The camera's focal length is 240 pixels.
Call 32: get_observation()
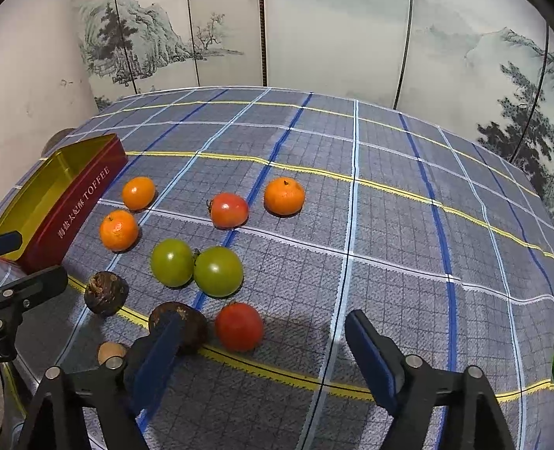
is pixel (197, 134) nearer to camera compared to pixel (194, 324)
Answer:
no
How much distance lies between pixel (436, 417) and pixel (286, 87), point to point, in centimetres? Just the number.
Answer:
98.7
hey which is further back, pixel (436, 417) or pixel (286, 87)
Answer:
pixel (286, 87)
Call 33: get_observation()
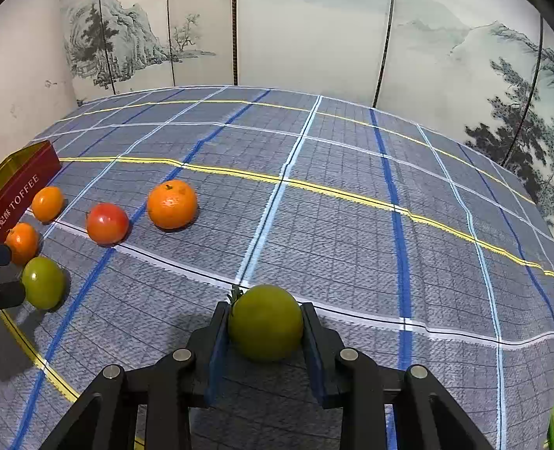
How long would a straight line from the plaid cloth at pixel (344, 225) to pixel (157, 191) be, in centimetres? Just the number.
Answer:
14.1
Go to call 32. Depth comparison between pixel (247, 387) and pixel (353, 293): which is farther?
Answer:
pixel (353, 293)
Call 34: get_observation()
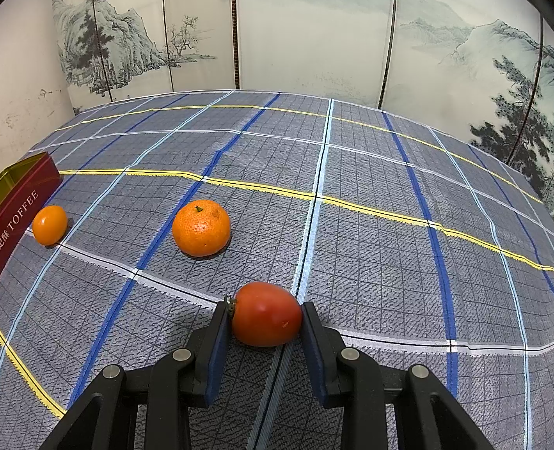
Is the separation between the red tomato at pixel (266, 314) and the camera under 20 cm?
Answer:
yes
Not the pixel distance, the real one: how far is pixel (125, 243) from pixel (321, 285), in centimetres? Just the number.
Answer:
14.4
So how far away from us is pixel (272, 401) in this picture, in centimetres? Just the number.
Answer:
9.1
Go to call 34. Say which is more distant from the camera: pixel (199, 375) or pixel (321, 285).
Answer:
pixel (321, 285)
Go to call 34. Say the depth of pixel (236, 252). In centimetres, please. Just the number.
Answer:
15.4
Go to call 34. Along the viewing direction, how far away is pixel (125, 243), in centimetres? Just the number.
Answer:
15.5
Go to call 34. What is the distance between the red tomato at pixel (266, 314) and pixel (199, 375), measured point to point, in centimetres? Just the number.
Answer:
4.0
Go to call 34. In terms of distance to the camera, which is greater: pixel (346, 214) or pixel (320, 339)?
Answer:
pixel (346, 214)
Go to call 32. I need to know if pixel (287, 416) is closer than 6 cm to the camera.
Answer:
no
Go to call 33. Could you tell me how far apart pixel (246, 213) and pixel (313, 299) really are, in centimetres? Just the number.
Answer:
8.3
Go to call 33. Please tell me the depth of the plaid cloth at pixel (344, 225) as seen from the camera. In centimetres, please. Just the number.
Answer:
17.9
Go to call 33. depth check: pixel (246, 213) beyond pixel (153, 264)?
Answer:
yes
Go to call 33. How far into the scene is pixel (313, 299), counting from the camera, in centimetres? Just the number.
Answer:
13.4
